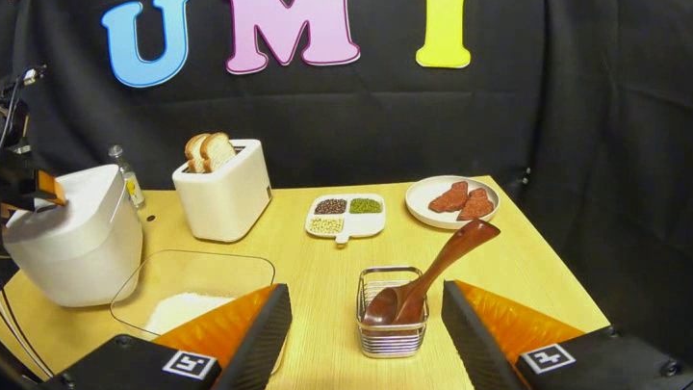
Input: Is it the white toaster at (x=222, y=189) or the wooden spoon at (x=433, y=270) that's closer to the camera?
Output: It's the wooden spoon.
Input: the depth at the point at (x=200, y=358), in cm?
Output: I'd say 7.7 centimetres.
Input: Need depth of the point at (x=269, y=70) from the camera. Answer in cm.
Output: The point at (x=269, y=70) sits about 71.7 centimetres away.
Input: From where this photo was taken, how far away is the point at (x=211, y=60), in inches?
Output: Roughly 27.0 inches from the viewpoint.
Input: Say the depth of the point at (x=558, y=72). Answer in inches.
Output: I'd estimate 27.8 inches.
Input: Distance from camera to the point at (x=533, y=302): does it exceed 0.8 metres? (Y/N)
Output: N
